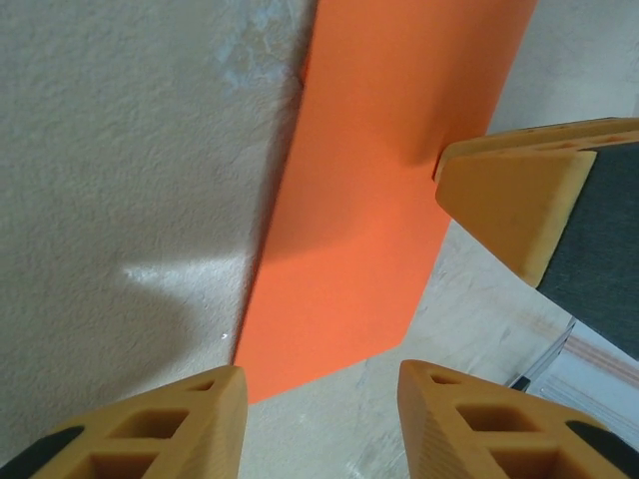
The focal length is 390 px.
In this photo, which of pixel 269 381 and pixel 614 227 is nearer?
pixel 614 227

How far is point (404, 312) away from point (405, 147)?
81mm

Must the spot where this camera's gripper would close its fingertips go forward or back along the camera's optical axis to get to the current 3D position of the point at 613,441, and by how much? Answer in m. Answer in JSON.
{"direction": "back", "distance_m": 0.036}

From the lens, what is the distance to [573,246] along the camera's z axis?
0.306 ft

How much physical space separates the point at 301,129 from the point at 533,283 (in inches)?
2.78

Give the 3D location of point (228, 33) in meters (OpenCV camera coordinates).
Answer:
(-0.016, -0.038, 0.073)

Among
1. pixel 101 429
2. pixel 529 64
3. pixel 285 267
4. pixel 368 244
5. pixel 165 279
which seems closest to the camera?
pixel 101 429

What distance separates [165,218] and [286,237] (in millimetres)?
34

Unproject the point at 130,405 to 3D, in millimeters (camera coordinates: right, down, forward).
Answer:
(-34, 31, 71)

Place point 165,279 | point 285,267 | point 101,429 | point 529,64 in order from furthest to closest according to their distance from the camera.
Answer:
point 529,64, point 285,267, point 165,279, point 101,429

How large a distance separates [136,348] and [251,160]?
50mm

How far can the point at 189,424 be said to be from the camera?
0.07 meters

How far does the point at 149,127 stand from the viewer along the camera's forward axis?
70mm

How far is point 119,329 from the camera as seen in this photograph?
0.08 metres

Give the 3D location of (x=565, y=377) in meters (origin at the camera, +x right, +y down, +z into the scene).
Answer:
(0.430, 0.242, 0.662)

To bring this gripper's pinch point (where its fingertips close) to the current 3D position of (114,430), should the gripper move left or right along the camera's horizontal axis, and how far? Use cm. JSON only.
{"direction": "left", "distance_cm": 3.4}

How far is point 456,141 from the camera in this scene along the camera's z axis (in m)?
0.14

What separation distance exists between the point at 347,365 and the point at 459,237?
78mm

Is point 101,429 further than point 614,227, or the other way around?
point 614,227

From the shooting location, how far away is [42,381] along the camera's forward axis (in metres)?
0.08

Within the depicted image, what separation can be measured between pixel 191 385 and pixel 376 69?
0.289ft

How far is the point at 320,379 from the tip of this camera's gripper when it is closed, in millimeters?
59

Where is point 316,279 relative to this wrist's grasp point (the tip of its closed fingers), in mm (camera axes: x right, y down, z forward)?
(-1, -21, 27)

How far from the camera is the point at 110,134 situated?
66mm

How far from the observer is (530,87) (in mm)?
168

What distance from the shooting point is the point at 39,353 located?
73mm

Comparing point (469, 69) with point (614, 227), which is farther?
point (469, 69)
